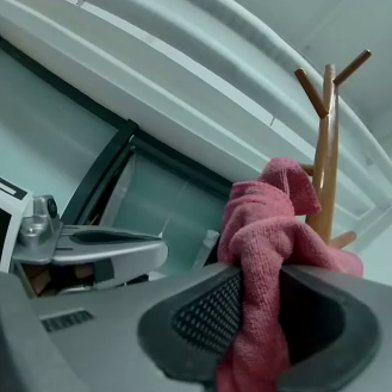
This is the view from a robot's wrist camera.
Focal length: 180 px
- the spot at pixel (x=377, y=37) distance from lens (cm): 66.0
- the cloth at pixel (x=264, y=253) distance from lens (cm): 9.0
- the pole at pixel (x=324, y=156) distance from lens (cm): 18.6
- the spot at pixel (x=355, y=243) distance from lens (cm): 114.7
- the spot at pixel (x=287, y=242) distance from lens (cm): 9.1
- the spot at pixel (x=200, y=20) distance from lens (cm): 58.3
